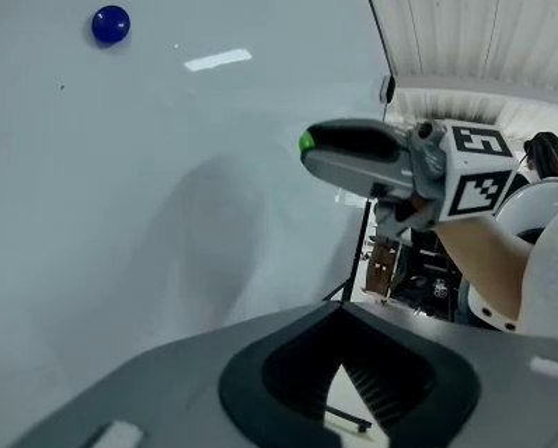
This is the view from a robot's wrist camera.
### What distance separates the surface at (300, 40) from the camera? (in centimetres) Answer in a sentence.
In camera coordinates, the surface at (300, 40) has a depth of 26.8 centimetres.

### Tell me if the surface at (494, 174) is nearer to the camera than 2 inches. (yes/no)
no

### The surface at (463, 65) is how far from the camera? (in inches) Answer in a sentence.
The surface at (463, 65) has a depth from the camera of 55.7 inches.

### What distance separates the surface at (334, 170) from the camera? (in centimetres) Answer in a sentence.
The range from the camera to the surface at (334, 170) is 17.6 centimetres.

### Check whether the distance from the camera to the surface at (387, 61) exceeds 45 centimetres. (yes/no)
yes

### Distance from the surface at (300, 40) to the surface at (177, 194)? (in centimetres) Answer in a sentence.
In the real scene, the surface at (177, 194) and the surface at (300, 40) are separated by 29.7 centimetres, point to point.

